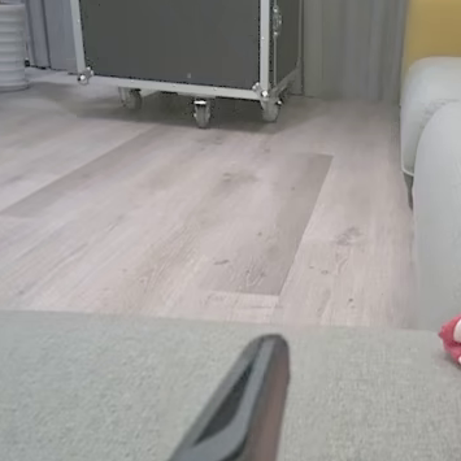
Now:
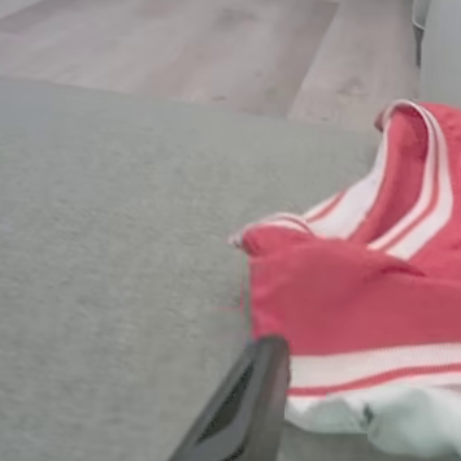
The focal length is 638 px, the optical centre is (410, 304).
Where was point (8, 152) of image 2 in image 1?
[23, 419]
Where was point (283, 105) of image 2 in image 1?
[285, 262]
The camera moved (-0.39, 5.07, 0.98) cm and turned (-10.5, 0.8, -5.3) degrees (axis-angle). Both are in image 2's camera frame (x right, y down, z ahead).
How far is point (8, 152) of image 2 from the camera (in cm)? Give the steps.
In image 1: (23, 419)
Lens distortion: too large to triangulate
Depth by eye ≈ 27.8 cm
